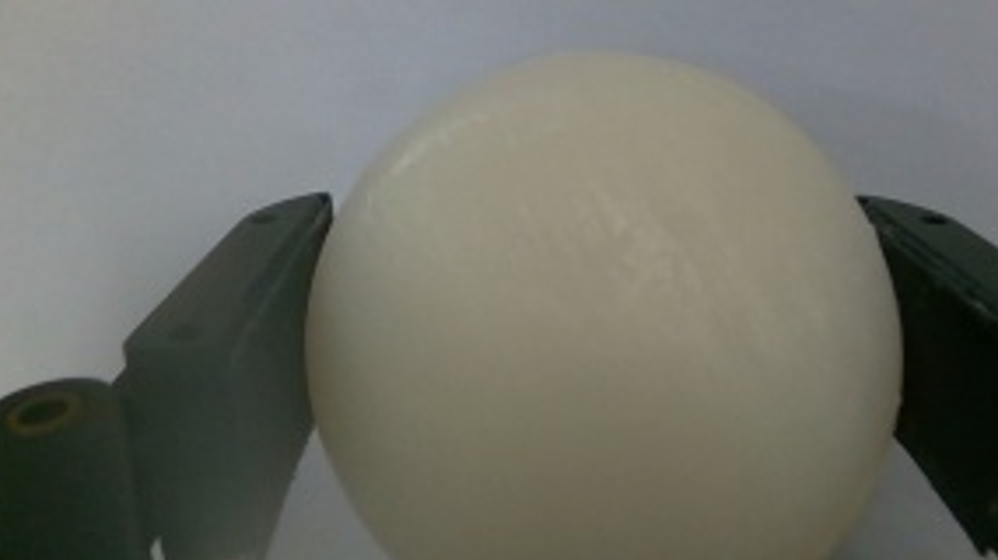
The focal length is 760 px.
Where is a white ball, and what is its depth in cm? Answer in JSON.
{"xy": [604, 341], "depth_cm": 6.8}
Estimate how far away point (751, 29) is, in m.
0.149
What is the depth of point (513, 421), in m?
0.069
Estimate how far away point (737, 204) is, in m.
0.072
